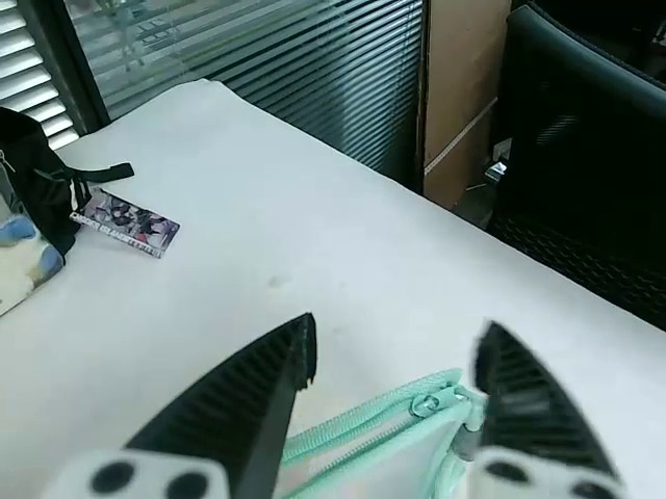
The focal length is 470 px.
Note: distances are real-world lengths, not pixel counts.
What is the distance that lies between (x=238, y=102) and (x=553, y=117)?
0.438 metres

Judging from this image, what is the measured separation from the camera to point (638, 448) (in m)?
0.395

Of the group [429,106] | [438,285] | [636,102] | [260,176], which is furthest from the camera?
[429,106]

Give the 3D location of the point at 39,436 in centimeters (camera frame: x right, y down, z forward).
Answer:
(-25.5, 15.6, 39.2)

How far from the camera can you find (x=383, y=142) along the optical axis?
1.312 m

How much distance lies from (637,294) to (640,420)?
10.54 inches

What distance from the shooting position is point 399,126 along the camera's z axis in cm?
133.0

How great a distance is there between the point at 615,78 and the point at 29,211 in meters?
0.553

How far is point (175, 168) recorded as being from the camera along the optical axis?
611mm

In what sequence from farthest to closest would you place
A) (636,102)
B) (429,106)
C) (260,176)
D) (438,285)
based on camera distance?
(429,106) > (260,176) > (438,285) > (636,102)

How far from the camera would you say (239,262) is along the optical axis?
51.6 cm

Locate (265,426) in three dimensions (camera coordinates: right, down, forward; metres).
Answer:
(-0.015, 0.034, 0.091)

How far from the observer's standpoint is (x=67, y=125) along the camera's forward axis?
25.48 inches

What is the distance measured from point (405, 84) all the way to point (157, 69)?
27.48 inches

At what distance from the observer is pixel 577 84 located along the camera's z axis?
0.462 meters

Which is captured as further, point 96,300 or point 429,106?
point 429,106

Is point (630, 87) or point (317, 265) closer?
point (630, 87)

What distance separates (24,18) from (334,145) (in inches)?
27.69

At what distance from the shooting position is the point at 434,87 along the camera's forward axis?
3.787ft

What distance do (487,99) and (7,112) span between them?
129.5 centimetres

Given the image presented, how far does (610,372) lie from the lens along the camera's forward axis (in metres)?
0.440

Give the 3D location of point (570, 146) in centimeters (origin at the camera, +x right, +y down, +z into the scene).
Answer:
(27.1, -12.4, 56.3)

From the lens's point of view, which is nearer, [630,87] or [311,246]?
[630,87]
